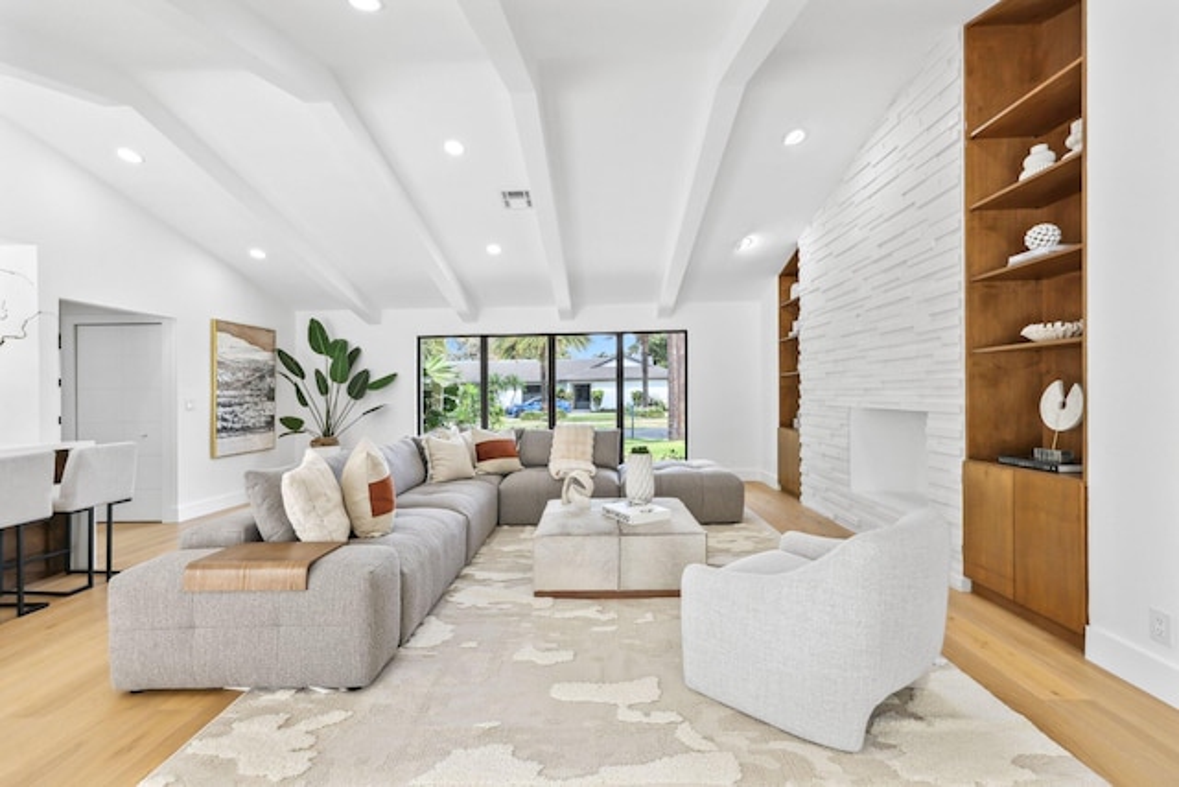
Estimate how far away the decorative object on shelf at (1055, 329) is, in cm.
295.1
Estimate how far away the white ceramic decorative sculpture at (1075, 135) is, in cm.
279.7
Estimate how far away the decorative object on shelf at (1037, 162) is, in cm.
304.8
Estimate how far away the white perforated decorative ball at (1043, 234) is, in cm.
296.3
